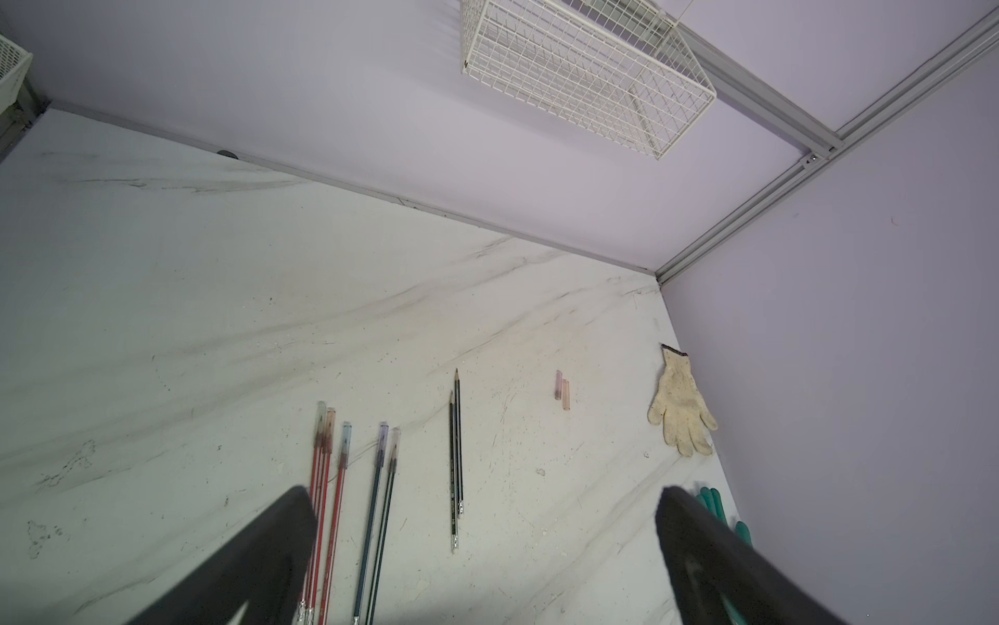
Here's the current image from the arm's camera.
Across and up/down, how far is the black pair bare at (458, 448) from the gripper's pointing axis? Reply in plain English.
You'd move 0.05 m to the left and 0.29 m down.
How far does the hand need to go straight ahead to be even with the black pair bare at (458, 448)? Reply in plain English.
Approximately 0.28 m.
